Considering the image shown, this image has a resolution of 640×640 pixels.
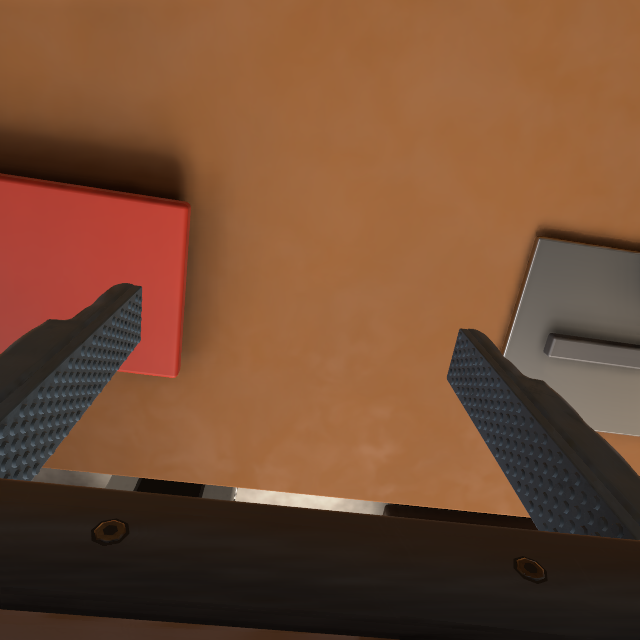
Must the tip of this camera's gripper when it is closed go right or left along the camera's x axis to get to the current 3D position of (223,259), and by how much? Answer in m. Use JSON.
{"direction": "left", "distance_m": 0.052}

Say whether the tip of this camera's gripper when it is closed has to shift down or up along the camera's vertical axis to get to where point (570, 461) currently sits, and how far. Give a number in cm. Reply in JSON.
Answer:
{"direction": "down", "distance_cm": 2.9}

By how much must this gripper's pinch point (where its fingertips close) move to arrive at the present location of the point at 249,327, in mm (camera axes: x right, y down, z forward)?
(-38, -1, 121)

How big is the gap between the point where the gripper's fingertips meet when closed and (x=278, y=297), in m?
0.118

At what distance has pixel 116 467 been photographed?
0.362 metres

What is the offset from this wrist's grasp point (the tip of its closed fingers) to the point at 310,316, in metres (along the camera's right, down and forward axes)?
(0.002, -0.008, 0.120)

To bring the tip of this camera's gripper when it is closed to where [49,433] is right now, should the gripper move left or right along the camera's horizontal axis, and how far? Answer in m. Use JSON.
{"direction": "left", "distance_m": 0.061}

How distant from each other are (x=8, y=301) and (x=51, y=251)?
4.2 centimetres

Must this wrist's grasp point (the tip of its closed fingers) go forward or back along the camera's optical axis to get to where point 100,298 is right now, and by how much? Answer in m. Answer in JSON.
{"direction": "back", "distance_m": 0.029}

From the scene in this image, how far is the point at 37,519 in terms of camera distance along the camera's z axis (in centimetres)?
6.7

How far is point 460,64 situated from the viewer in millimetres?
281

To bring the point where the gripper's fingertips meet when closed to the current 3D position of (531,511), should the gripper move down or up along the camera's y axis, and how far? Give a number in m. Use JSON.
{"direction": "down", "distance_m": 0.046}

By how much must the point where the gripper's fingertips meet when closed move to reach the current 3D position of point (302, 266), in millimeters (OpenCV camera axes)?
(-3, -40, 109)

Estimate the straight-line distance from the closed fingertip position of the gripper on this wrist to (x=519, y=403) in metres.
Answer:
0.090

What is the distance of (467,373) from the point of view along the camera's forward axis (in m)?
0.193

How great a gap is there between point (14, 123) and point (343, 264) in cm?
20.4

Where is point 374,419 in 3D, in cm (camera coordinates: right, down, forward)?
(3.9, 7.0, 35.7)

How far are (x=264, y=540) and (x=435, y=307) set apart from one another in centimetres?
27.6

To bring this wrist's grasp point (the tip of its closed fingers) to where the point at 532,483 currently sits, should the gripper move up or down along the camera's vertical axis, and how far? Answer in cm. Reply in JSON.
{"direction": "down", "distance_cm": 3.9}

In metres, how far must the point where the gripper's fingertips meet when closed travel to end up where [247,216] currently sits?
0.124
